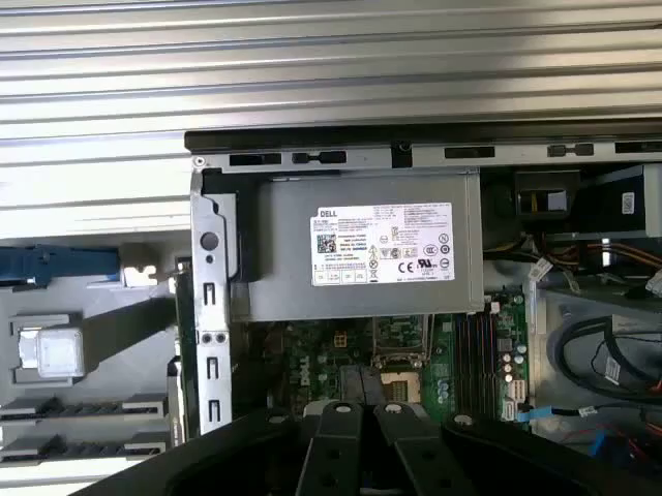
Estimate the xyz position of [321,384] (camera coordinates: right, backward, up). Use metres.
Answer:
(-0.010, -0.366, -0.118)

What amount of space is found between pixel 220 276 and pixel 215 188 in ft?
0.149

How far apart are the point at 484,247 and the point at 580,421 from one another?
190mm

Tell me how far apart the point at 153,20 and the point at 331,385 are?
0.372 meters

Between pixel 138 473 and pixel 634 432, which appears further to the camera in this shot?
pixel 634 432

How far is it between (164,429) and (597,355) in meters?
0.409

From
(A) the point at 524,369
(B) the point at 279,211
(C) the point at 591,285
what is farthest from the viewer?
(A) the point at 524,369

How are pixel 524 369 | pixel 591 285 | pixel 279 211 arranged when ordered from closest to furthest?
pixel 279 211 → pixel 591 285 → pixel 524 369

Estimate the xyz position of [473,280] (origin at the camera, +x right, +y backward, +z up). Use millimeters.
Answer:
(78, -225, -15)

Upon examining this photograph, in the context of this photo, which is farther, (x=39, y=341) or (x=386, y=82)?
(x=386, y=82)

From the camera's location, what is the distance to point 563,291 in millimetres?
342

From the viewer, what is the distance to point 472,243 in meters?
0.225

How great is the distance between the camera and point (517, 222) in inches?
14.74

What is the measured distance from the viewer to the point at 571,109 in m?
0.375

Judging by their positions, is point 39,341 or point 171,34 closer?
point 39,341

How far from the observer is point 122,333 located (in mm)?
292

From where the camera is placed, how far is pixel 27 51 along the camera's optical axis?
37.4 cm

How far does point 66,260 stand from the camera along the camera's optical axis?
0.892 ft

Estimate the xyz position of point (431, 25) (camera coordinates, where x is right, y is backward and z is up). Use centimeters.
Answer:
(9.2, -37.4, 21.0)

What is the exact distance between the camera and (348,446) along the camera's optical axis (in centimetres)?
9.4

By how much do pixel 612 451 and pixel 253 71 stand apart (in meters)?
0.457

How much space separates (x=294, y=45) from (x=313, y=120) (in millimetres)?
71

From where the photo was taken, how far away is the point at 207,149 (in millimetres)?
211
